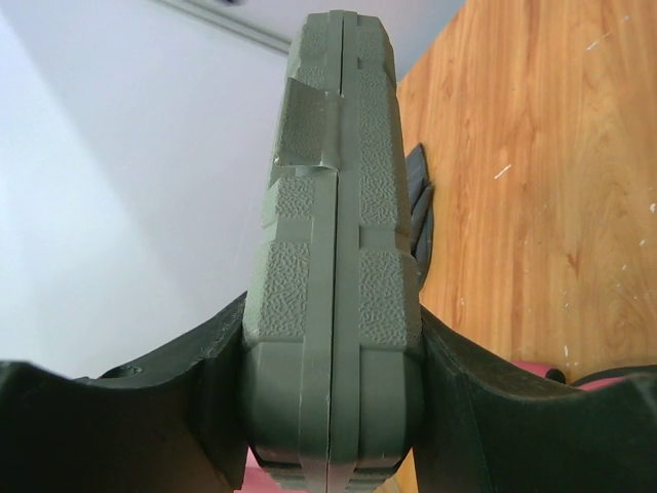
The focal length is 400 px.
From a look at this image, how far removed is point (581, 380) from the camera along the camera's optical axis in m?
0.287

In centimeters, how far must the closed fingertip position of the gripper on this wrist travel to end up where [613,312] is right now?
25.4

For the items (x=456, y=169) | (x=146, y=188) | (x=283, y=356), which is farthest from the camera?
(x=146, y=188)

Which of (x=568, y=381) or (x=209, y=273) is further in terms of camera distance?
(x=209, y=273)

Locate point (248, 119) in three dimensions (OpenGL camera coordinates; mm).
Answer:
(-180, 272, -835)

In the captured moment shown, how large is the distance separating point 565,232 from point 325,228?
31.9 cm

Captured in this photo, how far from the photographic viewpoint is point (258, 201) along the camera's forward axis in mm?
801

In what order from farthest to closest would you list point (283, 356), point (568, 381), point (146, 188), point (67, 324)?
point (146, 188)
point (67, 324)
point (568, 381)
point (283, 356)

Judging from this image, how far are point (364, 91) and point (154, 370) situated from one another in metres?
0.119

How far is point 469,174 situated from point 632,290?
0.901ft

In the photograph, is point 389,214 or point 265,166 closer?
point 389,214

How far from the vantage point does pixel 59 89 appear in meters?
0.708

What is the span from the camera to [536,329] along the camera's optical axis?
356 mm

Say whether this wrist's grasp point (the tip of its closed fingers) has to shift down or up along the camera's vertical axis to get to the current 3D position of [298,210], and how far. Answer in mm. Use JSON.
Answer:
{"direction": "up", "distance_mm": 30}

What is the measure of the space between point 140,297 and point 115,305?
0.040 meters

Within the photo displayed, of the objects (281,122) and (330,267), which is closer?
(330,267)

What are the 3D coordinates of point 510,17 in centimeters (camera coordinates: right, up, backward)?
(23.4, 30.9, -52.7)

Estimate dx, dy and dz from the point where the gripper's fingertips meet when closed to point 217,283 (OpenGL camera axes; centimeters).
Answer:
(-21.6, -4.4, -58.7)

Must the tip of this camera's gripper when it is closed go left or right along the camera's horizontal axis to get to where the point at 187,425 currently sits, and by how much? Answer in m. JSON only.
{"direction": "left", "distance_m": 0.025}

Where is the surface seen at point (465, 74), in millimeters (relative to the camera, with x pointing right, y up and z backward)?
(199, 267, -606)

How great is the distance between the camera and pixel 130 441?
56mm

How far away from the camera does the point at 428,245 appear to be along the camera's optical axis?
0.561 m

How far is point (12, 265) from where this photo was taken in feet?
2.061

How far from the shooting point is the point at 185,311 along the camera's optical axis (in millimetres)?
706

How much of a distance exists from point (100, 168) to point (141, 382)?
771mm

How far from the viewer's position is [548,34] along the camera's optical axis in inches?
17.58

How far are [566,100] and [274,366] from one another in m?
0.427
